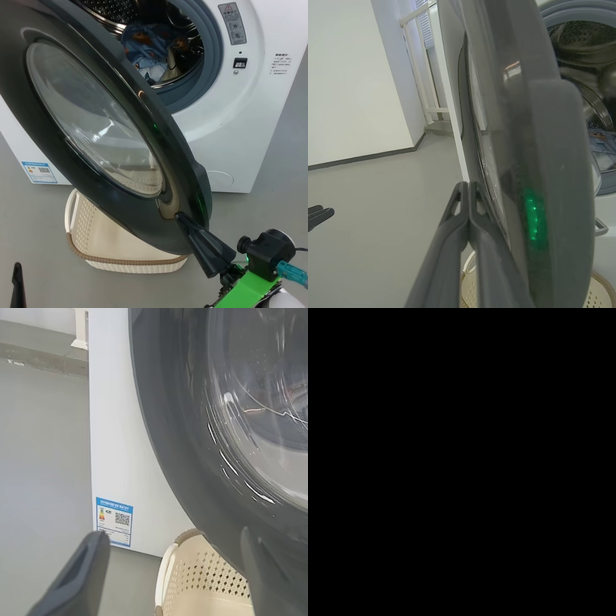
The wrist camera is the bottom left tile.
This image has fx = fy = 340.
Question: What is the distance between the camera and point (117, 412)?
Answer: 45.4 cm

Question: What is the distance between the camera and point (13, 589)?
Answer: 54.1 cm

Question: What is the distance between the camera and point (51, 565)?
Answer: 58.6 cm

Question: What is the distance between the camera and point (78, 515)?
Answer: 69.2 cm

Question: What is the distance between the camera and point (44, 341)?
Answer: 122.2 cm

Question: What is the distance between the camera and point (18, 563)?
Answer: 58.4 cm

